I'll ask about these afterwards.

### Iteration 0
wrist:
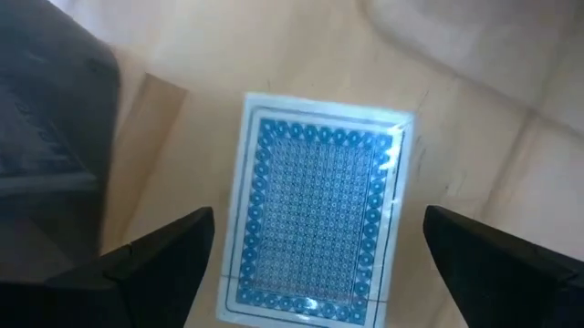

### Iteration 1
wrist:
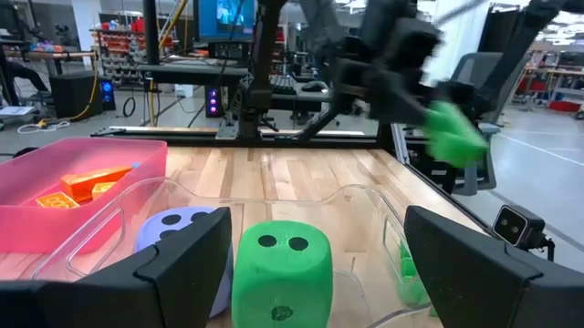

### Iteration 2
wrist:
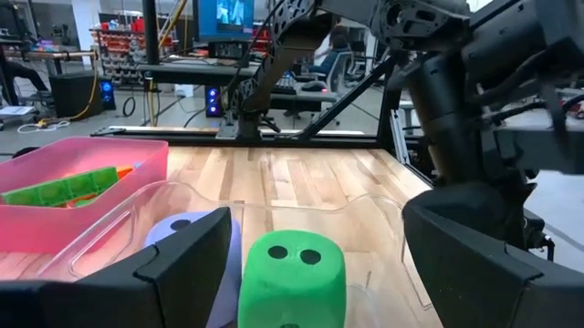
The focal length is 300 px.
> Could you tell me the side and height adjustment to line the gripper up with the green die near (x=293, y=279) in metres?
left by 0.011 m / down by 0.093 m
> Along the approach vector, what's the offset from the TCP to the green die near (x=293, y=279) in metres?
0.076 m
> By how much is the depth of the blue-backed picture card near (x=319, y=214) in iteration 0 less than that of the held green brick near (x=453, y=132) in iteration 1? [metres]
0.164 m
